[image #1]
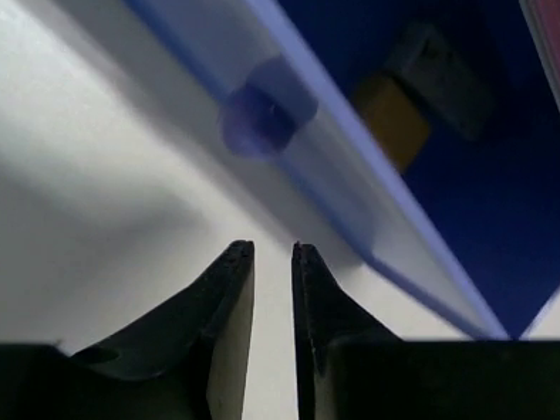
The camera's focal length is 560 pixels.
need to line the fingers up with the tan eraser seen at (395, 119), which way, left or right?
Right for the tan eraser seen at (395, 119).
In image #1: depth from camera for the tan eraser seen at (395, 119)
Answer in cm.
Approximately 19.9 centimeters.
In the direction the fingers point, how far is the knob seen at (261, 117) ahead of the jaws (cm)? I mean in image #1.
Around 1.7 centimeters to go.
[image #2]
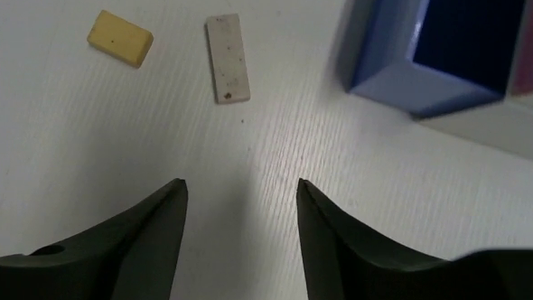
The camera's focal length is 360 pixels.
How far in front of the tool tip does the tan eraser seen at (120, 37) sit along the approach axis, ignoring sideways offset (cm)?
The tan eraser seen at (120, 37) is 10.6 centimeters ahead.
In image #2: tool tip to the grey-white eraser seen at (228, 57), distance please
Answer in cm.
Estimated at 10.4 centimeters.
